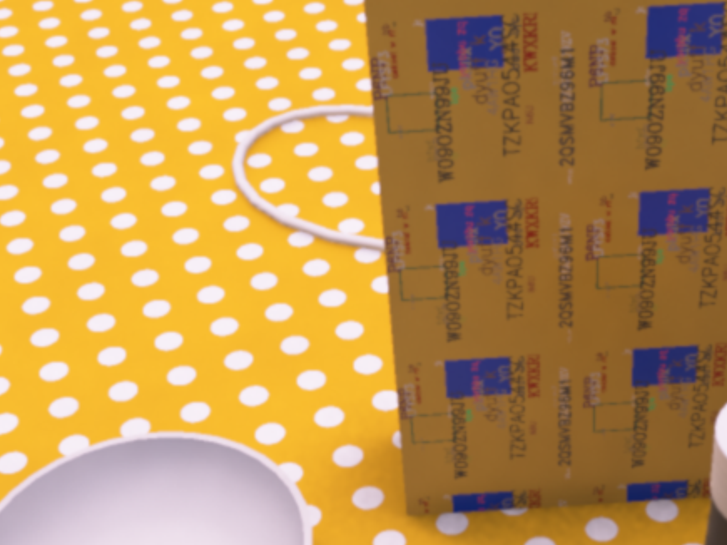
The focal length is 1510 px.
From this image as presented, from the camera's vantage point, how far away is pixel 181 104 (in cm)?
91.0

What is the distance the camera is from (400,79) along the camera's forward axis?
502mm

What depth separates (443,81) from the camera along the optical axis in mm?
502

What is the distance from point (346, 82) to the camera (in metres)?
0.917

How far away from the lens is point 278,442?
2.192 ft

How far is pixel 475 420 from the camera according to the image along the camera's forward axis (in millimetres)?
593

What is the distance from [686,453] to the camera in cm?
60.4

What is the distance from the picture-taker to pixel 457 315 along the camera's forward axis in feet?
1.841

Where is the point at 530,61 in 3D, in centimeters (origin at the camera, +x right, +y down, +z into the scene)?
(5.5, -7.0, 49.7)

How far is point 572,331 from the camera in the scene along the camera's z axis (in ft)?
1.857
